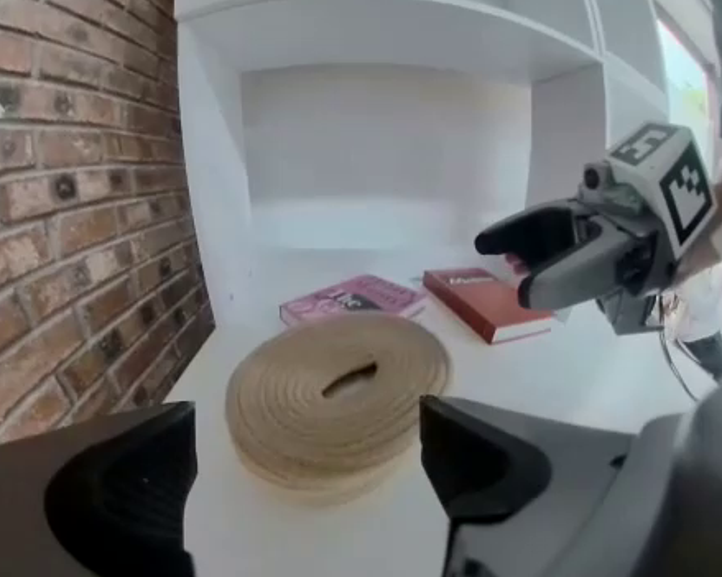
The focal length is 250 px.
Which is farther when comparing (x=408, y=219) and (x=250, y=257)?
(x=408, y=219)

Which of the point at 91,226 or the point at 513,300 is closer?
the point at 91,226

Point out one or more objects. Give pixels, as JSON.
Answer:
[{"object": "pack", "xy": [339, 392]}]

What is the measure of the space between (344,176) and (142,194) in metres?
0.462

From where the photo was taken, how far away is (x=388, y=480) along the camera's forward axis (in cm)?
20.1

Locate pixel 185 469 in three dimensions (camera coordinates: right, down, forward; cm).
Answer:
(-5.3, 5.9, 5.6)

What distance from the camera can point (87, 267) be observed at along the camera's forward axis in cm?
21.1

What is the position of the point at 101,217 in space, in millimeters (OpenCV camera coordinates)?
(-364, -106, 229)

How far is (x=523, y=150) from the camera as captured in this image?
0.618 m

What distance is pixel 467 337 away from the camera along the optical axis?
420 mm

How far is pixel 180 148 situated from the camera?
418mm

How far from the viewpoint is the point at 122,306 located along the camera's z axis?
0.279 m

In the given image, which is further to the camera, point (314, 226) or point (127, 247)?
point (314, 226)

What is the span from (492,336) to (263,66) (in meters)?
0.694

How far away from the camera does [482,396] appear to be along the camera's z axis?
30.8 centimetres

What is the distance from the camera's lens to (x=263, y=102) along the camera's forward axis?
1.635 ft

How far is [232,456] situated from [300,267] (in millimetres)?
490

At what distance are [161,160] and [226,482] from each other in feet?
1.810
